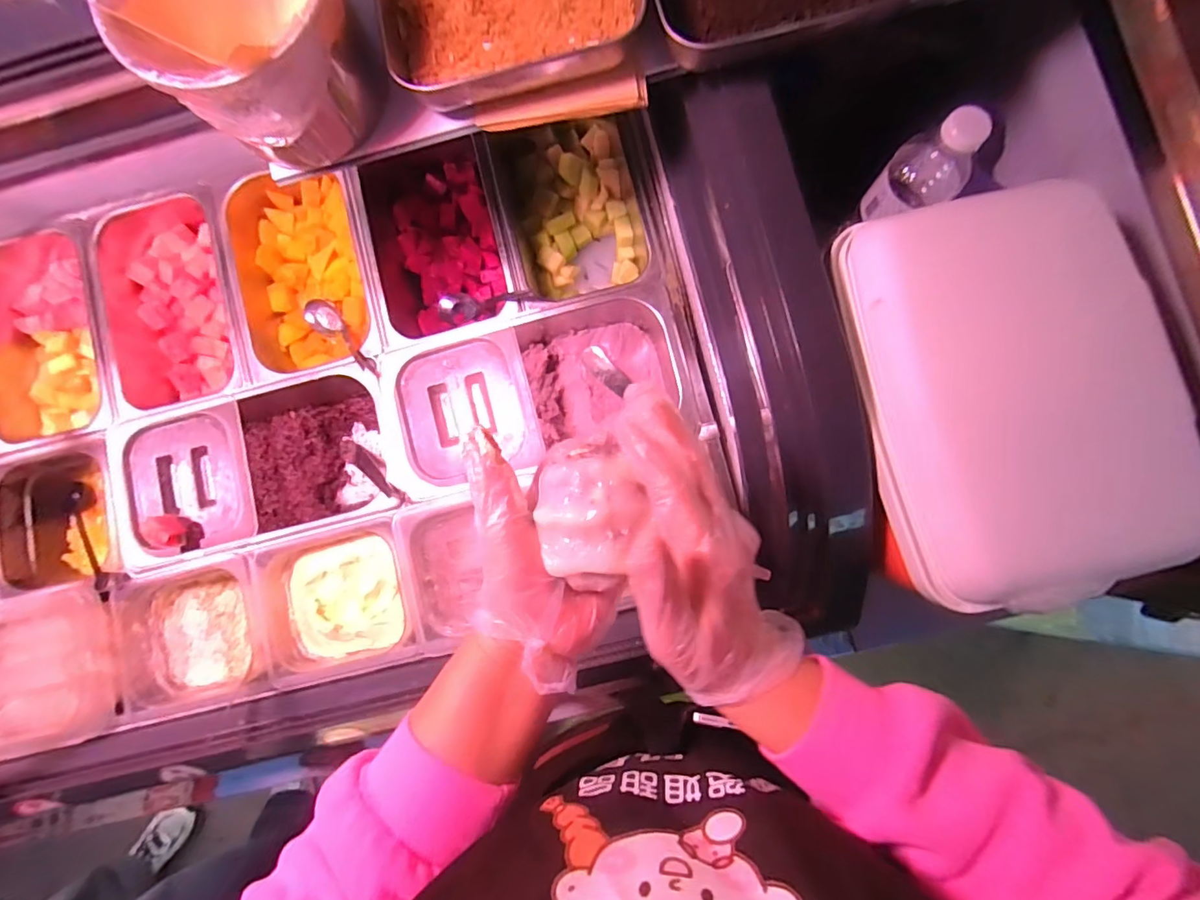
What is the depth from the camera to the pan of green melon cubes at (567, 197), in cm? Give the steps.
Edge pixels: (548, 125), (589, 293)
True span across the line of sight ≈ 20.8 cm
Span in the image = √((589 − 548)² + (293 − 125)²) = 173 px
Focal length ≈ 520 px
Distance from the camera = focal length × true span / span in the image = 520 × 20.8 / 173 = 62.5 cm
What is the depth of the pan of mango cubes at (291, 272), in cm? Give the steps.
Edge pixels: (267, 175), (309, 369)
True span across the line of sight ≈ 24.4 cm
Span in the image = √((309 − 267)² + (369 − 175)²) = 198 px
Distance from the camera = focal length × true span / span in the image = 520 × 24.4 / 198 = 64.1 cm
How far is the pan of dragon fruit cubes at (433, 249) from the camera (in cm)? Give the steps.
Edge pixels: (417, 149), (455, 328)
True span across the line of sight ≈ 22.1 cm
Span in the image = √((455 − 417)² + (328 − 149)²) = 183 px
Distance from the camera = focal length × true span / span in the image = 520 × 22.1 / 183 = 62.8 cm
